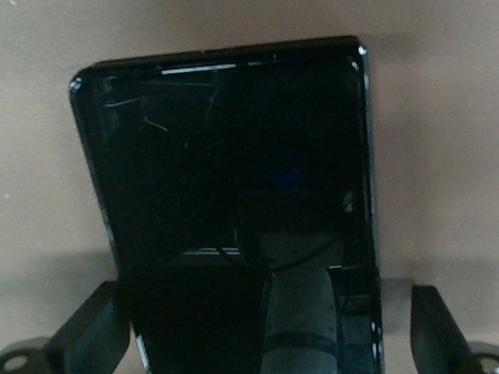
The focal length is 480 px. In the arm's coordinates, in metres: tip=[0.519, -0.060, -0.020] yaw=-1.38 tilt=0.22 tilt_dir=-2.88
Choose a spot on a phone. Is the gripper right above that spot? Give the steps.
Phone: at (230, 155)
Spot straight below the gripper: (274, 296)
Offset right in the picture ~ -0.008 m
Offset up in the picture ~ 0.064 m
Picture right, in the arm's axes = (cos(yaw), sin(yaw)) = (cos(-1.38), sin(-1.38)) = (0.190, -0.982)
Picture up, in the arm's axes = (-sin(yaw), cos(yaw)) = (0.982, 0.190)
Move = offset right * picture right + offset up * picture up = -0.008 * (0.190, -0.982) + 0.064 * (0.982, 0.190) = (0.061, 0.020) m
New position = tip + move = (0.519, -0.060) + (0.061, 0.020) = (0.580, -0.040) m
Distance to move = sqrt(0.061**2 + 0.020**2) = 0.064 m
Lined up (within 0.02 m)? 0.064 >= 0.02, so no
